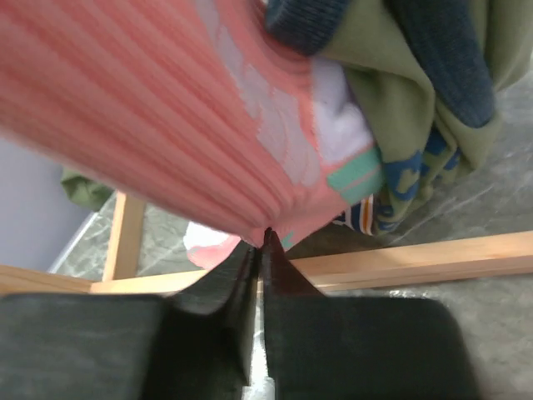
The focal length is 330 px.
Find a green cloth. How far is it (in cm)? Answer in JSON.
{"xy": [87, 193], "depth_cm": 33.9}
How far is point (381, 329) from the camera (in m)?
0.031
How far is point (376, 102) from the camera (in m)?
0.107
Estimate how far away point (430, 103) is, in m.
0.111
